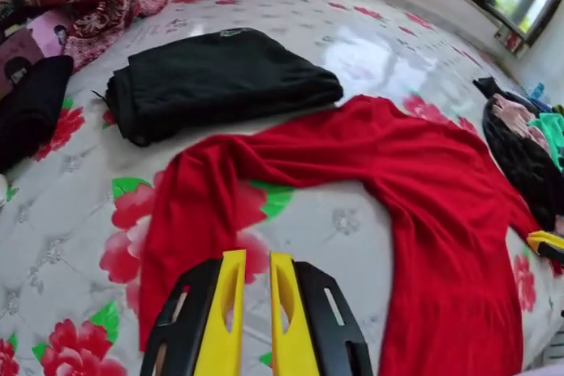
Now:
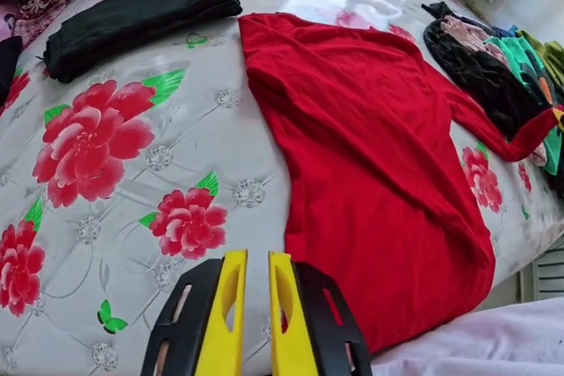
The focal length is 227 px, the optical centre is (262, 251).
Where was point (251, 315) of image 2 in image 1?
out of view
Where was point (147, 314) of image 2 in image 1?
out of view
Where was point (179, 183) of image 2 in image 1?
hidden
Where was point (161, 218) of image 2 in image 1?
hidden
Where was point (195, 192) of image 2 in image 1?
hidden
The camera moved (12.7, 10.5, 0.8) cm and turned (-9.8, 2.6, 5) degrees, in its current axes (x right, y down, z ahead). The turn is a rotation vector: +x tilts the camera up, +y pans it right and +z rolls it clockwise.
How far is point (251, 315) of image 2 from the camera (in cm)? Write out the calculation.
In image 1: out of view, so can't triangulate
Depth ≈ 21.6 cm
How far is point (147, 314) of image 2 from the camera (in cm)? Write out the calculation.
In image 1: out of view, so can't triangulate
Depth ≈ 20.5 cm
